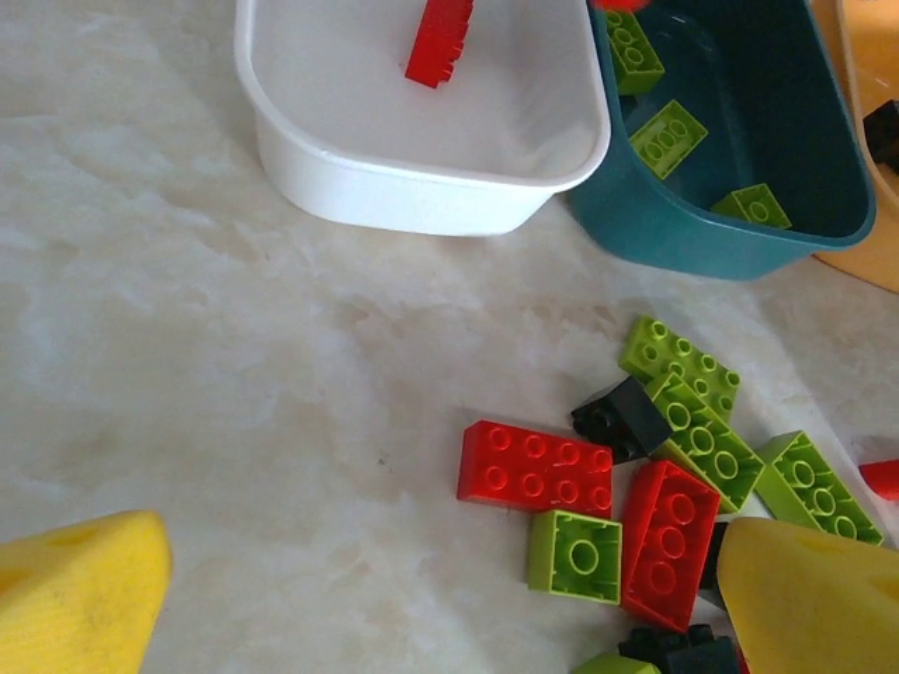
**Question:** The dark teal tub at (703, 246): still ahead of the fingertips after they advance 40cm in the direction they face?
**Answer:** no

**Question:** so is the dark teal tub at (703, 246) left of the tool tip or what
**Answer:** no

